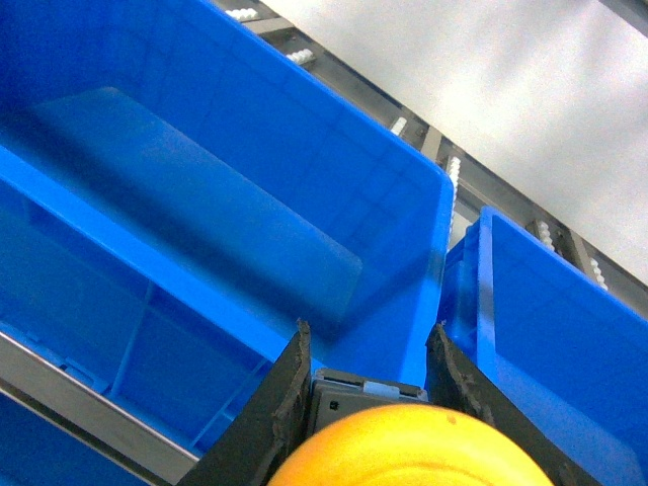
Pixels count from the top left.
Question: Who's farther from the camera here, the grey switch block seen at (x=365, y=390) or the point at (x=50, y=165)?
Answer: The point at (x=50, y=165)

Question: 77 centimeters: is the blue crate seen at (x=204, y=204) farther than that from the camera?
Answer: No

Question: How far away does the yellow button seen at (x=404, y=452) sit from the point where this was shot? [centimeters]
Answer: 5.9 centimeters

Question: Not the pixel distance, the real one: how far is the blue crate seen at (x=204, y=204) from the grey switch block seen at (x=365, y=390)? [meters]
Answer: 0.416 meters

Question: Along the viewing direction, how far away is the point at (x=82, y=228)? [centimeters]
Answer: 17.6 centimeters

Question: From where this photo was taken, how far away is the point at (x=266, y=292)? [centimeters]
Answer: 43.7 centimeters

